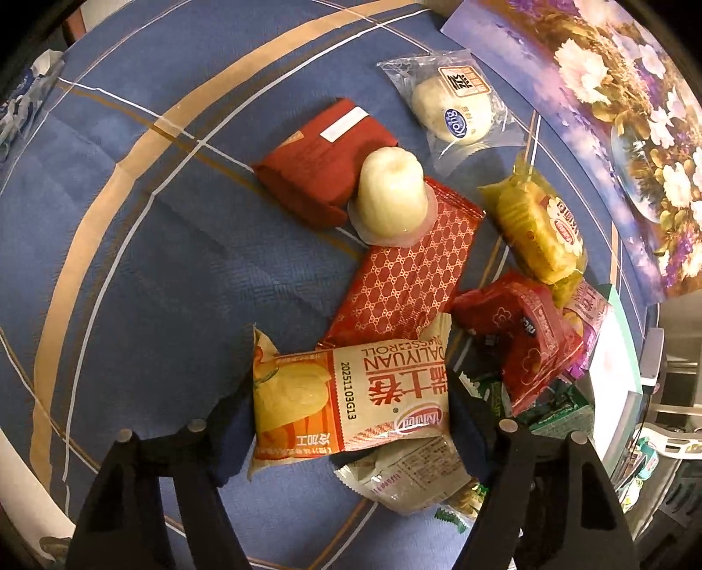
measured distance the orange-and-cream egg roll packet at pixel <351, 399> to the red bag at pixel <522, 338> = 9.0 centimeters
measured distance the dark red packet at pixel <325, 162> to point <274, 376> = 9.6 centimeters
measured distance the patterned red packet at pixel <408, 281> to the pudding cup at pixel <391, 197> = 4.6 centimeters
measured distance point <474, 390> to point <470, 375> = 3.5 centimeters
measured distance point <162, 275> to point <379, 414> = 12.1 centimeters
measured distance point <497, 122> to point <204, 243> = 19.6 centimeters
